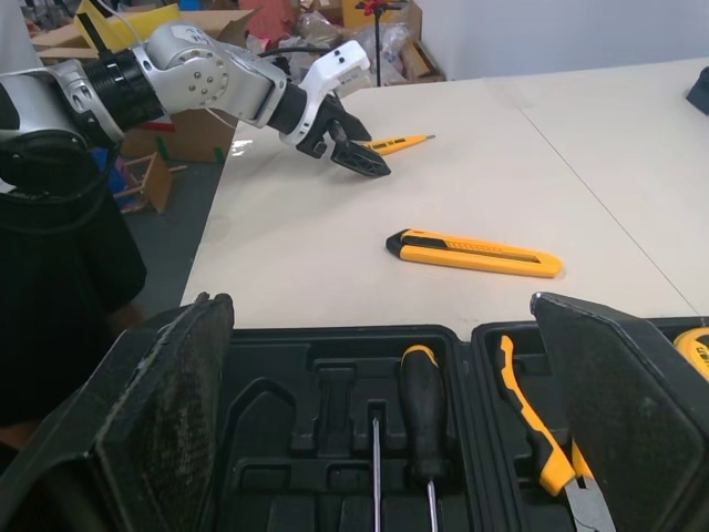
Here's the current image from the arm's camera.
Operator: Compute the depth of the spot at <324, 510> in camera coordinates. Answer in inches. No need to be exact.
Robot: Around 9 in
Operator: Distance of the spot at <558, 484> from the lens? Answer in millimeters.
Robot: Around 215 mm
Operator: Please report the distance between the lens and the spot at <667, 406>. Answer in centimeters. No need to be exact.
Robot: Around 6 cm
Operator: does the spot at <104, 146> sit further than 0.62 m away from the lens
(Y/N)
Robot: N
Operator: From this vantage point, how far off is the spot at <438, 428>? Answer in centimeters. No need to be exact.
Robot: Around 24 cm
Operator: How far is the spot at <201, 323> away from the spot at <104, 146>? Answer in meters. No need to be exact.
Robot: Around 0.35 m
